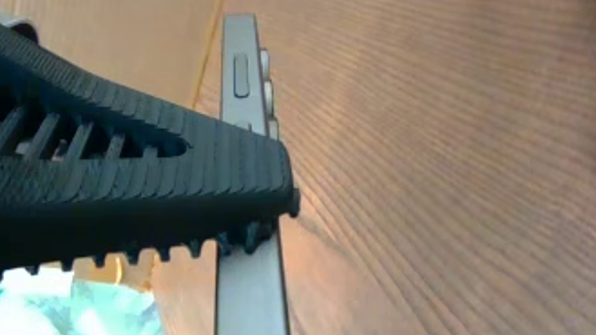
How far does the spot at (446, 100) lie from the point of view of this shot?
(a) 101.6 centimetres
(b) 54.1 centimetres
(c) 28.8 centimetres
(d) 190.8 centimetres
(c)
What's the difference between how far the spot at (370, 125) is and how far the spot at (526, 315) is from the camera?
(a) 21.7 centimetres
(b) 12.3 centimetres
(b)
What's the distance to the spot at (64, 245) from the camera position?
(a) 6.1 centimetres
(b) 9.1 centimetres
(c) 13.8 centimetres
(a)
Does the camera see the spot at (42, 176) at a greater distance than the spot at (201, 268)?
(a) No
(b) Yes
(a)
